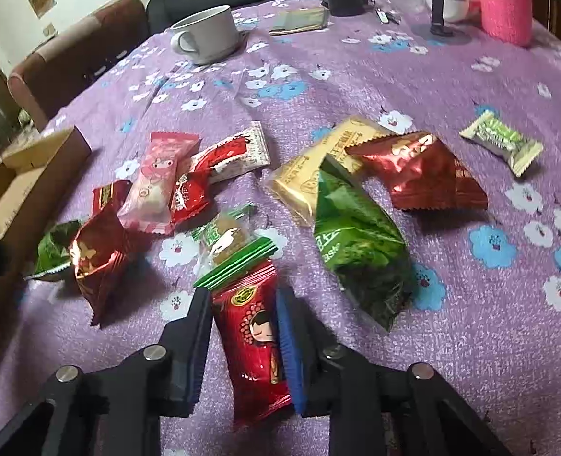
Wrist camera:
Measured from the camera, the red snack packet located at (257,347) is 4.1 inches away.
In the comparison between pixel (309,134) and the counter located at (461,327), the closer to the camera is the counter located at (461,327).
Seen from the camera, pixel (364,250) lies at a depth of 3.6 inches.
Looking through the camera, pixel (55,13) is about 52.4 inches away.
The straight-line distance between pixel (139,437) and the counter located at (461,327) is 4.8 inches.
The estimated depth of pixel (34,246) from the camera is 7.7 inches.
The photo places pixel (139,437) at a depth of 1.8 inches.
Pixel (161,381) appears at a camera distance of 2.7 inches.
